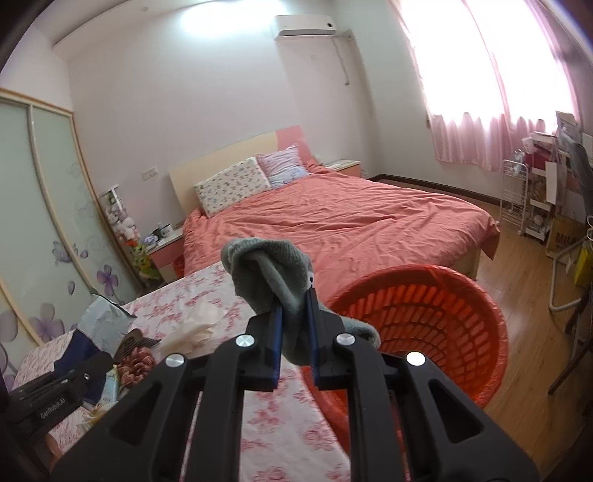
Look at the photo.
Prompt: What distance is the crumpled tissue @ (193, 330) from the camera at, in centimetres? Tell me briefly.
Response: The crumpled tissue @ (193, 330) has a depth from the camera of 28.5 cm.

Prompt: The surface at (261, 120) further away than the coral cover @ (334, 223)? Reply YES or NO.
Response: YES.

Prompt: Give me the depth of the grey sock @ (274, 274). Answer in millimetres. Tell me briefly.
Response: Looking through the camera, the grey sock @ (274, 274) is about 108 mm away.

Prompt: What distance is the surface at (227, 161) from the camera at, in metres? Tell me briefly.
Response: The camera is separated from the surface at (227, 161) by 2.136 m.

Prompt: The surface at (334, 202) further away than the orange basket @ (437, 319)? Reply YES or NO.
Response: YES.

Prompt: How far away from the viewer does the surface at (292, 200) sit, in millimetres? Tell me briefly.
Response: The depth of the surface at (292, 200) is 1724 mm.

